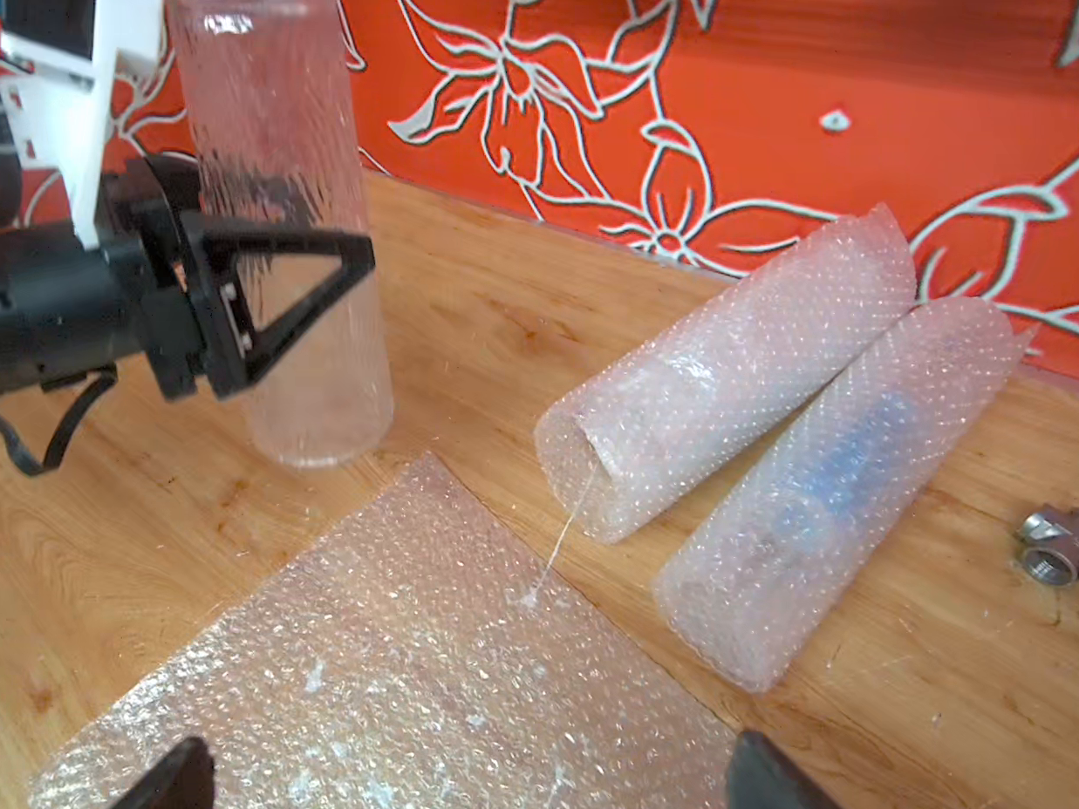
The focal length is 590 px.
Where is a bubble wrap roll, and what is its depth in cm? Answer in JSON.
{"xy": [714, 381], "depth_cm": 38.4}
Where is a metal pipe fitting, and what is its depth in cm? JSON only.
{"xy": [1063, 540], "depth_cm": 34.9}
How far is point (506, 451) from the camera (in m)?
0.461
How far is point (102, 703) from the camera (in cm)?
35.8
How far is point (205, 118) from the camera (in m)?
0.241
